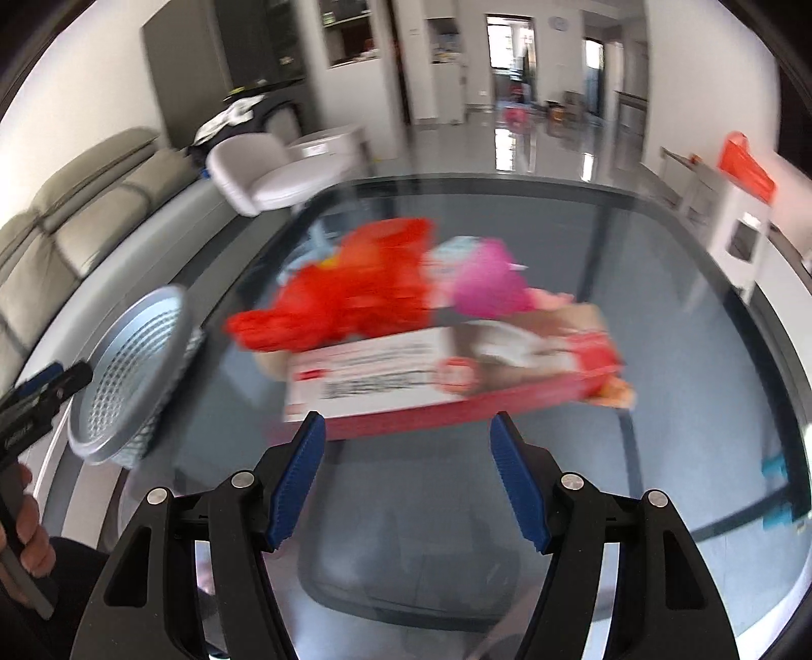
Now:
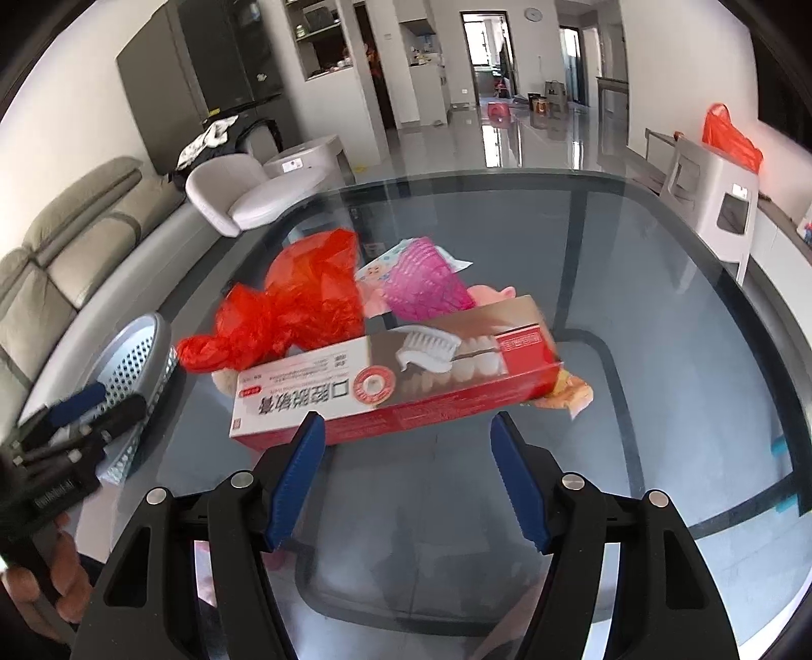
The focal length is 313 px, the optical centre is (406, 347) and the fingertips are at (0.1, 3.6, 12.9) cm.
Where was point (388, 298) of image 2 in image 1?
[455, 292]
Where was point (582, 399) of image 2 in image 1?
[629, 400]
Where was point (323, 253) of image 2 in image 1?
[397, 239]
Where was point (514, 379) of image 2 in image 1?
[568, 380]
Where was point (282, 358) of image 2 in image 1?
[346, 343]
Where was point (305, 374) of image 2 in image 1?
[376, 360]
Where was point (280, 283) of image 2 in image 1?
[353, 265]
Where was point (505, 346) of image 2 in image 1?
[574, 347]
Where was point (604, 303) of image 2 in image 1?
[617, 316]
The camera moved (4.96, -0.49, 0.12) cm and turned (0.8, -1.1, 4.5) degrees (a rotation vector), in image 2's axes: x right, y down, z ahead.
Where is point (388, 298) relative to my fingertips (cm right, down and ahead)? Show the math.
In image 1: (455, 292)
Lens distortion: small
Without the rotation = (455, 292) rotated by (-0.8, 1.1, -4.5) degrees = (457, 292)
Shift in x = 457 - 388 = 69 px
Pixels from centre = 457 - 406 = 51 px
Depth = (focal length * move right - pixels from centre * move ahead) / shift = (313 * 4.96 - 51 * 0.12) / 69 = (1552.48 - 6.12) / 69 = 1546.36 / 69 = 22.4 cm
Right of the camera = (x - centre x) * depth / focal length = (388 - 406) * 22.4 / 313 = -1.3 cm
Down from the camera = (y - centre y) * depth / focal length = (298 - 347) * 22.4 / 313 = -3.5 cm
Offset = (right, down, depth) - fingertips = (-1.3, -3.5, 22.4) - (0.1, 3.6, 12.9) = (-1.4, -7.1, 9.5) cm
Is that point where the fingertips would close? no
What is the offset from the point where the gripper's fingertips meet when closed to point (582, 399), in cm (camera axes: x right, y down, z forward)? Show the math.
In image 1: (629, 400)
Lens distortion: too large to triangulate
Depth ≈ 16.8 cm
Right of the camera ≈ 10.8 cm
Down from the camera ≈ 3.2 cm
Offset = (right, down, depth) - fingertips = (10.8, 3.2, 16.8) - (0.1, 3.6, 12.9) = (10.7, -0.4, 3.9) cm
Is that point where the fingertips would close? no
